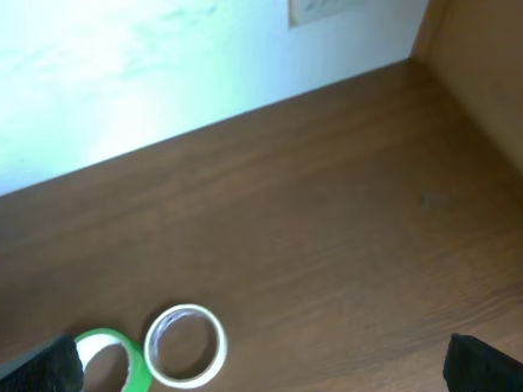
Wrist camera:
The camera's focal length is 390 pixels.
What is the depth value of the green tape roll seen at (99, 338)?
That's 426 millimetres.

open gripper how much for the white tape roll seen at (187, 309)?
It's about 94 millimetres across.

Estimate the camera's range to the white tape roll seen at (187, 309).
457 millimetres, roughly.

